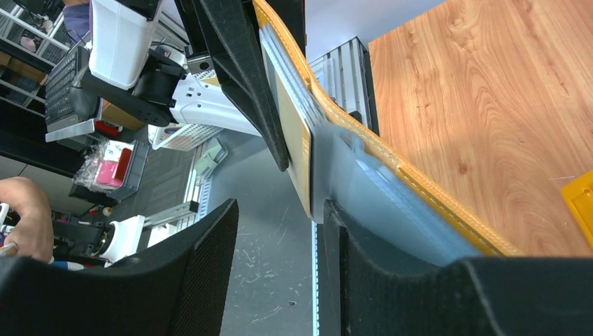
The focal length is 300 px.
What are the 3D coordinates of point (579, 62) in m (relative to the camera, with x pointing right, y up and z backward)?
(0.365, 0.132, -0.382)

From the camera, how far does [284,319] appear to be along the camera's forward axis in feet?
1.656

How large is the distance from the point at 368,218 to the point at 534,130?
40.4cm

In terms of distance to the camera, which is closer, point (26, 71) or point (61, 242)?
point (61, 242)

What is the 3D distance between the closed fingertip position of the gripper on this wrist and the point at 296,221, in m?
0.434

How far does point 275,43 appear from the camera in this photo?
12.3 cm

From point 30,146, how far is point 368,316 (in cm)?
475.9

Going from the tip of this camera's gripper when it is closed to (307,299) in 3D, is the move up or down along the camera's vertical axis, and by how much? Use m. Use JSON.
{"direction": "down", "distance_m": 0.199}

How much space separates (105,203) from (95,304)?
425.0 cm

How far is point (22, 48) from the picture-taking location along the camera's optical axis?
133.75 inches

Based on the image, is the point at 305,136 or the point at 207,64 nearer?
the point at 305,136

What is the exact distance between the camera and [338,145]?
104mm

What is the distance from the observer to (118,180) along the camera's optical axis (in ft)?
10.773

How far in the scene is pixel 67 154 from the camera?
12.740ft

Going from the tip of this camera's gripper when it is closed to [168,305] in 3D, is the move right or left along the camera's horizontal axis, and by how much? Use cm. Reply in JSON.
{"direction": "left", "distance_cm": 2.2}

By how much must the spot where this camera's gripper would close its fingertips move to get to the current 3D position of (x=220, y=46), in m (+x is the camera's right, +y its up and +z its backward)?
(-0.035, 0.086, -0.017)

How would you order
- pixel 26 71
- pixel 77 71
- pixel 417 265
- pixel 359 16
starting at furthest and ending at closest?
pixel 26 71
pixel 359 16
pixel 77 71
pixel 417 265

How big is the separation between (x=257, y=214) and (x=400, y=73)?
0.404 meters

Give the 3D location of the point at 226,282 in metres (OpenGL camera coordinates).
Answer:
(-0.027, -0.047, -0.122)

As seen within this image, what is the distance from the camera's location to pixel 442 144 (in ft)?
1.491

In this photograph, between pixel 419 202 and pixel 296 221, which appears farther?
pixel 296 221

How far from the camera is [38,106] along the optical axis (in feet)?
12.853

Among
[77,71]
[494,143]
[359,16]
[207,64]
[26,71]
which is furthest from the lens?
[26,71]

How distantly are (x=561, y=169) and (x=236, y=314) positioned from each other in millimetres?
559

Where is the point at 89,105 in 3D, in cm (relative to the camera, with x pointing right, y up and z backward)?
(-34.0, 10.2, -49.8)

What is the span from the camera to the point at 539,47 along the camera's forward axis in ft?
1.376

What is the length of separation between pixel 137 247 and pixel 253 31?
0.945 m
